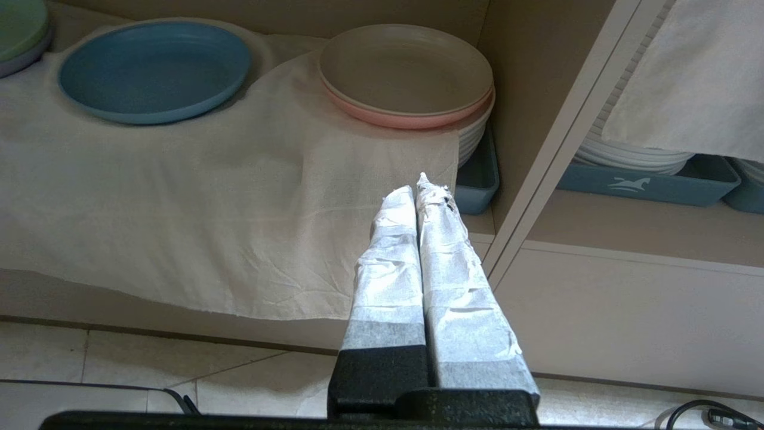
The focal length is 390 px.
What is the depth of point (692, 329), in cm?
54.6
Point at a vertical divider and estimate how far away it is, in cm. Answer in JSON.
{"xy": [554, 149], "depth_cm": 33.0}
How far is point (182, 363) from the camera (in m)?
0.692
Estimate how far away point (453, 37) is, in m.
0.483
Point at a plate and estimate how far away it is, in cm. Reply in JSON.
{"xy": [154, 70], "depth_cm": 45.6}
